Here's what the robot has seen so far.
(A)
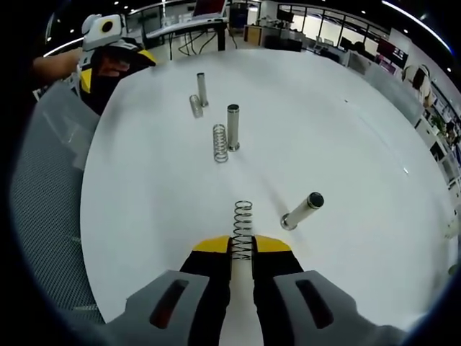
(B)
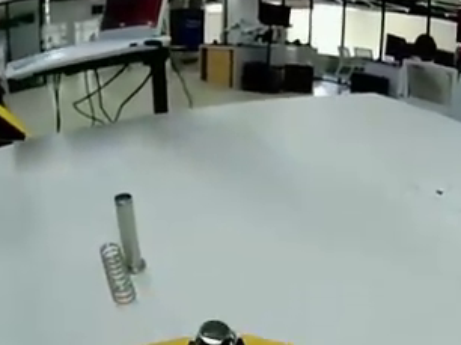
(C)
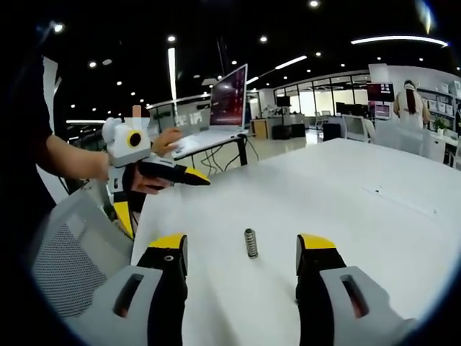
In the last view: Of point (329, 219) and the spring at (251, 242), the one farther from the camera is point (329, 219).
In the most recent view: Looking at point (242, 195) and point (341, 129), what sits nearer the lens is point (242, 195).
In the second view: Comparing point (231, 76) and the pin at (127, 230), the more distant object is point (231, 76).
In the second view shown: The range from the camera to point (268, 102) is 761 mm.
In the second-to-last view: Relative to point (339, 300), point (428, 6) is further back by 4026 mm.
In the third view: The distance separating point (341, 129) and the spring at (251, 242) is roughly 4686 mm.
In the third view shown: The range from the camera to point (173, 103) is 4917 mm.
